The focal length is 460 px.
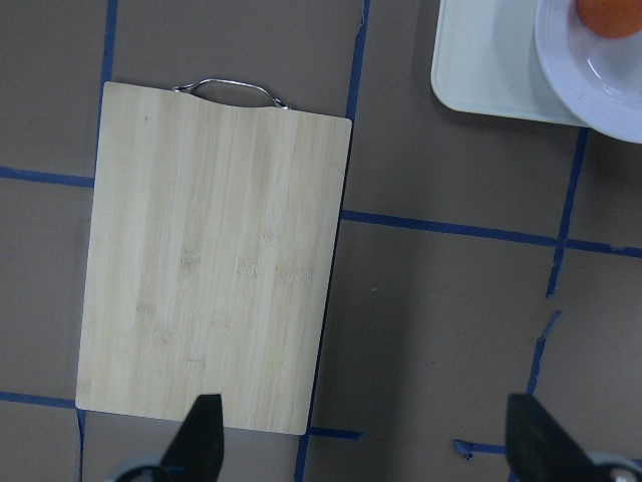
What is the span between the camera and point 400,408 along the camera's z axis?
0.510 m

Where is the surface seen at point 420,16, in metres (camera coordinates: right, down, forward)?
(0.094, -0.221, 0.457)

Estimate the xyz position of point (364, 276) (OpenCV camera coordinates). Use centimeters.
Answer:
(4.1, 3.8, 48.9)

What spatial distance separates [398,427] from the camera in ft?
1.682

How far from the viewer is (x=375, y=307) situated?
0.494 m

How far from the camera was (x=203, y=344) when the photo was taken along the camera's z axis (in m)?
0.481

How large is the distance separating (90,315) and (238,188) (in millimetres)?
201

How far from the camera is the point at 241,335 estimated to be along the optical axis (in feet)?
1.580

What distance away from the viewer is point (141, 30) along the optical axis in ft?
1.479

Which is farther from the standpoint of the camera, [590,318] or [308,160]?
[590,318]

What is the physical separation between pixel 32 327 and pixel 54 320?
0.025 m

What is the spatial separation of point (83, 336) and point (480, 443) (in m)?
0.444

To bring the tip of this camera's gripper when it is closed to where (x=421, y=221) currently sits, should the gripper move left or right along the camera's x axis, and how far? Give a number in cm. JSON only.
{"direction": "right", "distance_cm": 8.8}

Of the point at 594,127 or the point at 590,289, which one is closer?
the point at 594,127

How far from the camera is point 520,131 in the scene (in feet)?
1.552

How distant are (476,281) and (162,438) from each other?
1.247ft

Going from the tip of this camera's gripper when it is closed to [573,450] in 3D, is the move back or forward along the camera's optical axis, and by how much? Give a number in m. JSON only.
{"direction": "back", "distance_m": 0.047}

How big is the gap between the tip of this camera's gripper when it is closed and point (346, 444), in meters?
0.391

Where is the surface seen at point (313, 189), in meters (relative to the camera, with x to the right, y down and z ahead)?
(-0.012, -0.051, 0.465)

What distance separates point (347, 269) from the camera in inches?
19.20

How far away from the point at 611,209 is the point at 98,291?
536 mm

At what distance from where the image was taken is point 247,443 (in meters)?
0.509

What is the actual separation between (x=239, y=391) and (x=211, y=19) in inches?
14.81

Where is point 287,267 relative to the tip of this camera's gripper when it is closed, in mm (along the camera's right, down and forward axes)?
(-51, -30, 313)
